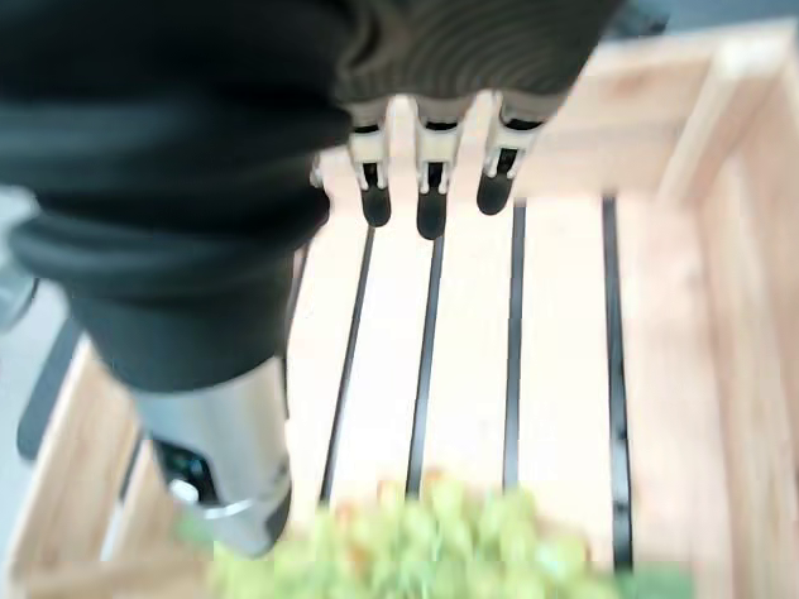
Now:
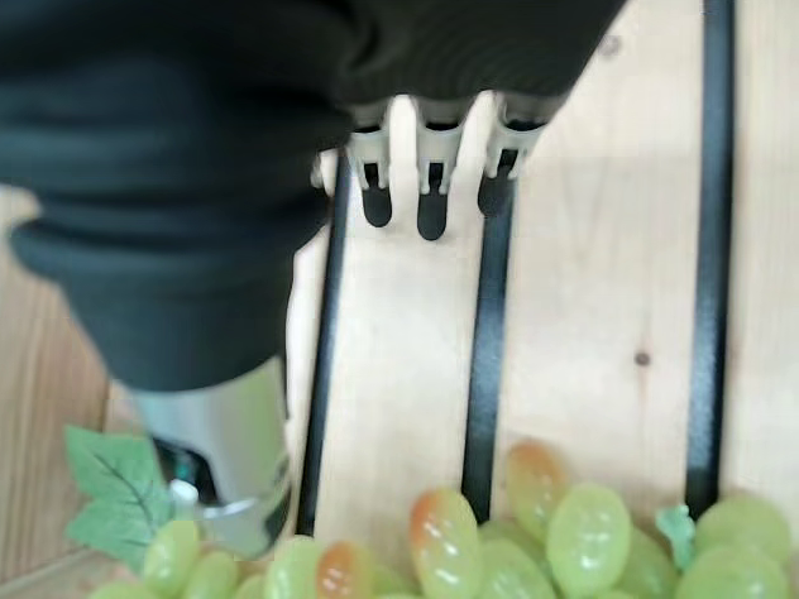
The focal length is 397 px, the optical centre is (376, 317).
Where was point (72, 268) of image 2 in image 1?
on the gripper
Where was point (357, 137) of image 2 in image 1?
on the gripper
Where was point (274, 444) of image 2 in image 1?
on the gripper
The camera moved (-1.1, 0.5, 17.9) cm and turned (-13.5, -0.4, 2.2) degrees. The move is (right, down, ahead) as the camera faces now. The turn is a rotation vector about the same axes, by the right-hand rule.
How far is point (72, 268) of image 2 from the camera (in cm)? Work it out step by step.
In image 1: it moves with the camera, so can't triangulate
Estimated depth ≈ 5.3 cm
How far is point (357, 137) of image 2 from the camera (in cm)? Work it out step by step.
In image 1: it moves with the camera, so can't triangulate
Estimated depth ≈ 11.7 cm
